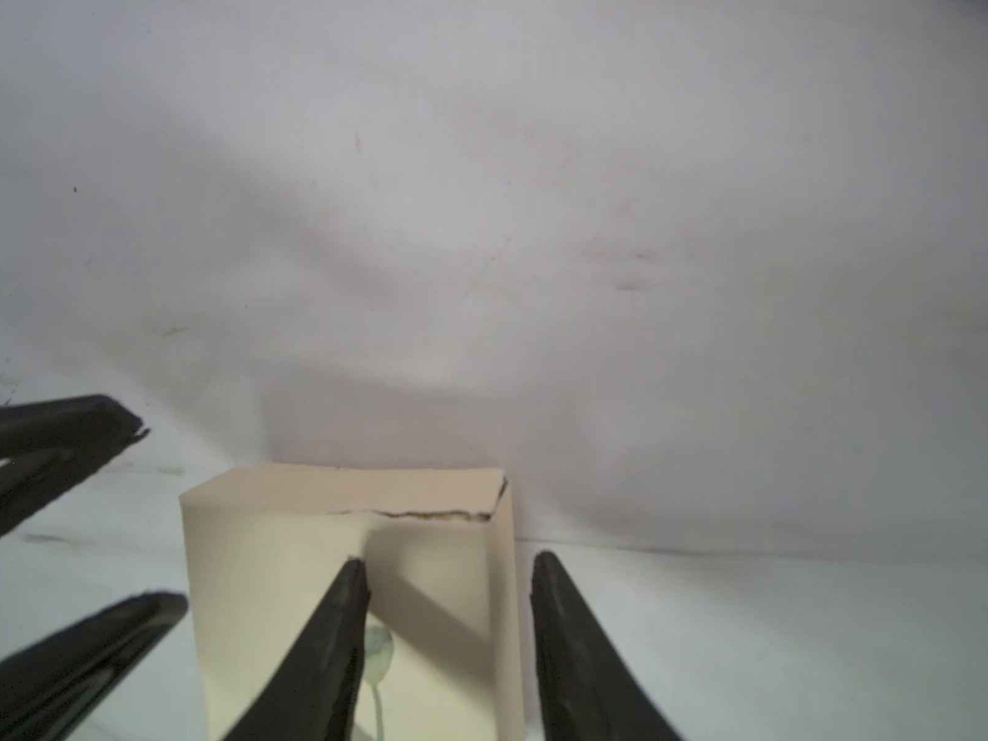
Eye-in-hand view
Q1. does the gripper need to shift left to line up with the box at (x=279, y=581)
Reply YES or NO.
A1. YES

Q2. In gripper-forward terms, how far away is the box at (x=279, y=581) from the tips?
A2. Approximately 0.005 meters

